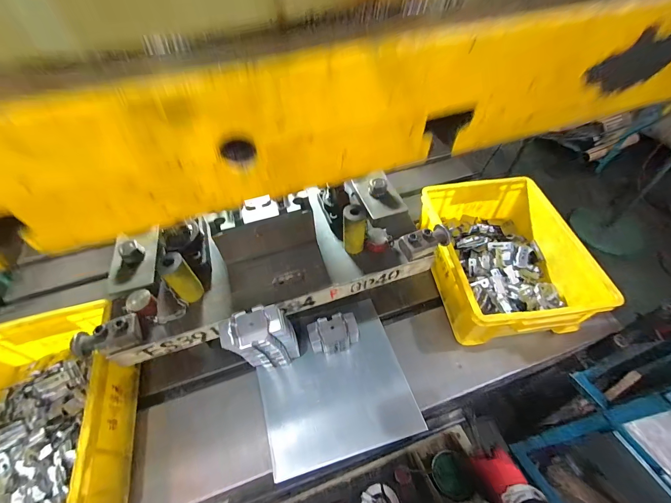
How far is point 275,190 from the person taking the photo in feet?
0.717

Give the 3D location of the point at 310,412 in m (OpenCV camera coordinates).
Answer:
(-0.045, 0.294, 0.560)

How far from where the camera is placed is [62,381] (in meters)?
0.560

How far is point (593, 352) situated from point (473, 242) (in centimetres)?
34.6

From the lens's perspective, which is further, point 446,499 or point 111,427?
point 446,499

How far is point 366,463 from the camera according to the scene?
0.636m

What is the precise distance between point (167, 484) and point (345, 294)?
0.423m

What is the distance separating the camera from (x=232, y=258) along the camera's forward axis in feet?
1.992

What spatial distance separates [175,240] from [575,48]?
58.5 centimetres

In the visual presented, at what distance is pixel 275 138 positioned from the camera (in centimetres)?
19.0

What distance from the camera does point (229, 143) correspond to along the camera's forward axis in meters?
0.184

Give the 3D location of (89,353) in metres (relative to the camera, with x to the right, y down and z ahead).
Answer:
(-0.392, 0.163, 0.490)

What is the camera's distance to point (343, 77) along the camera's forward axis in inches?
6.90

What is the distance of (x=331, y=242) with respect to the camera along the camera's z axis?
0.621m

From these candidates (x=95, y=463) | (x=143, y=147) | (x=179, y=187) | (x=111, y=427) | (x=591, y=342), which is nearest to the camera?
(x=143, y=147)

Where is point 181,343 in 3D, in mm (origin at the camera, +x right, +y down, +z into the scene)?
(-267, 159, 531)

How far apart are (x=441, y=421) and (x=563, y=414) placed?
0.910 m

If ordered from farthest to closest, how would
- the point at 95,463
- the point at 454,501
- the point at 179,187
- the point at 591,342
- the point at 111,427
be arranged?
the point at 591,342
the point at 454,501
the point at 111,427
the point at 95,463
the point at 179,187

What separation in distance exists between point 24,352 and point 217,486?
438 mm

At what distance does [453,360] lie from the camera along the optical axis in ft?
1.949

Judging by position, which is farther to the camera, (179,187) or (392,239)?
(392,239)

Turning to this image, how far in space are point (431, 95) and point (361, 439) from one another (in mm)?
540

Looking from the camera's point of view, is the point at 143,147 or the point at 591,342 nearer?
the point at 143,147
